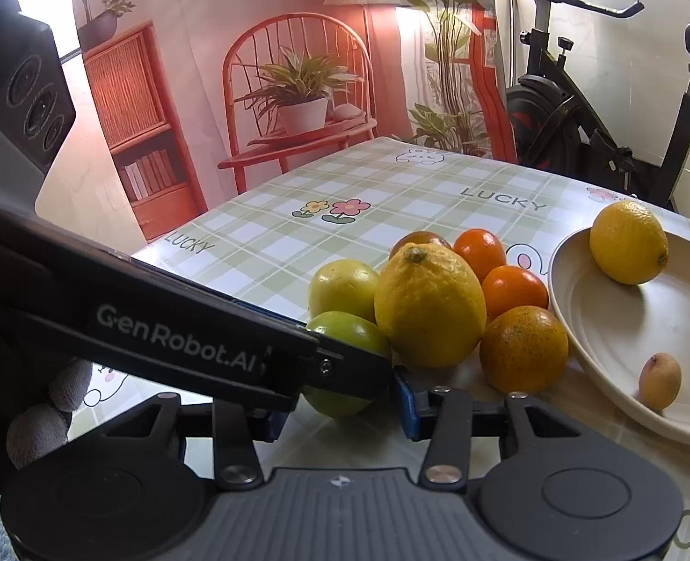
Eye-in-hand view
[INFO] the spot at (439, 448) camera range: 6.5 cm
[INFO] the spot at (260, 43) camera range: 68.3 cm
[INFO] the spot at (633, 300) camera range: 17.3 cm
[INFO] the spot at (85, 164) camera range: 80.6 cm
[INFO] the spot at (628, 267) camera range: 16.7 cm
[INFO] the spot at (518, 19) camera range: 104.2 cm
